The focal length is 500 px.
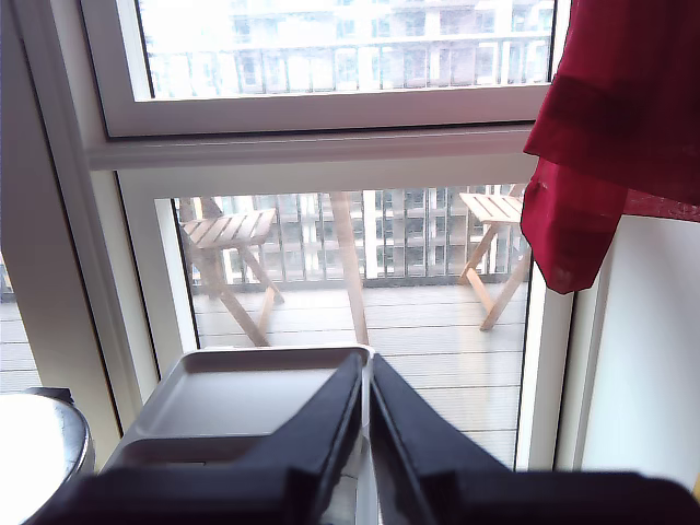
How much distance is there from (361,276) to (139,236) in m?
0.341

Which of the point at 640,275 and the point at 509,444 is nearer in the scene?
the point at 640,275

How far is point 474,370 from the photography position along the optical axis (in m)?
0.883

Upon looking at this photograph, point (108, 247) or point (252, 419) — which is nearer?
point (252, 419)

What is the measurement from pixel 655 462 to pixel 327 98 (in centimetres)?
61.1

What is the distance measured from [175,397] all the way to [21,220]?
32.9 centimetres

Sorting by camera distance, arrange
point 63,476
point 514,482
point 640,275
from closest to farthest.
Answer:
point 514,482
point 63,476
point 640,275

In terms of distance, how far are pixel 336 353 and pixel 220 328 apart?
0.302 meters

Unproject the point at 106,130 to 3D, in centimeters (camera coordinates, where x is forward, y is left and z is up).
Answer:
(67.5, 33.8, 17.9)

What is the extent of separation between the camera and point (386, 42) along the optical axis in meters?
0.666

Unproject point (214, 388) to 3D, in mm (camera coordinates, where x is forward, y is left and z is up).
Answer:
(600, 171, -152)

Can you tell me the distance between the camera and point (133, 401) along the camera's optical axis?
0.767m

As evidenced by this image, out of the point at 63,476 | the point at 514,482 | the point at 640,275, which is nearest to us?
the point at 514,482

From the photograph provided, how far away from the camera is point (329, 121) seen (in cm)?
67.7

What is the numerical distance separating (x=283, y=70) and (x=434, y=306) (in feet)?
1.441

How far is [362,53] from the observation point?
2.195 ft

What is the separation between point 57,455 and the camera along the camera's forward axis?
515 mm

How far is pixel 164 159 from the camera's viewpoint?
0.657 meters

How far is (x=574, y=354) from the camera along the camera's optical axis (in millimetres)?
796

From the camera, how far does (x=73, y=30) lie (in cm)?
61.1

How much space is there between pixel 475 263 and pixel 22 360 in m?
0.722

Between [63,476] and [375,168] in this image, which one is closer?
[63,476]

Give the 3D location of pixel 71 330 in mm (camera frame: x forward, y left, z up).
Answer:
(724, 413, -99)
